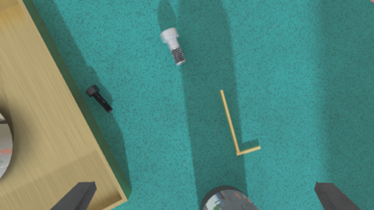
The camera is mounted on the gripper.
the bolt at (98,97) L-R distance from jaws: 9cm to the left
axial distance tip to the hex key at (232,130): 12cm
the hex key at (232,130) left-right relation to gripper: right
camera depth of the bolt at (98,97): 21cm
